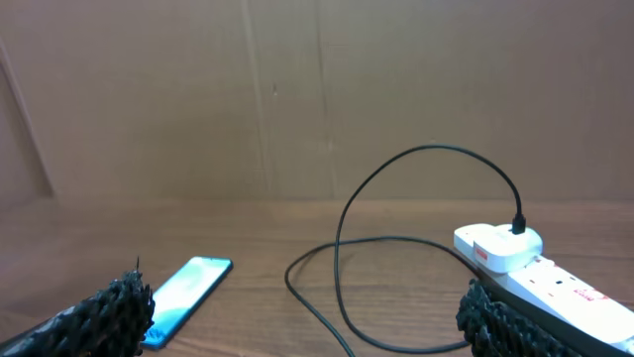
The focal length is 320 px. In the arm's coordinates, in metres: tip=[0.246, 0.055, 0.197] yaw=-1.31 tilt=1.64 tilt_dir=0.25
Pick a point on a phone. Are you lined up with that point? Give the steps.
Phone: at (183, 292)
Where the gripper would land, going straight down: below the image
Offset right in the image ≈ -0.202 m
Offset up in the image ≈ 0.267 m
Image right, in the arm's axes = (cos(yaw), sin(yaw)) = (cos(-1.31), sin(-1.31)) = (0.258, -0.966)
Image up, in the arm's axes = (-sin(yaw), cos(yaw)) = (0.966, 0.258)
Move = offset right × image right + offset up × image up = -0.202 × (0.258, -0.966) + 0.267 × (0.966, 0.258) = (0.206, 0.264) m
New position = tip + move = (0.246, 0.055) + (0.206, 0.264) = (0.452, 0.319) m
Length of the move = √(0.206² + 0.264²) = 0.335 m
Lined up (within 0.02 m)? 0.335 ≥ 0.02, so no
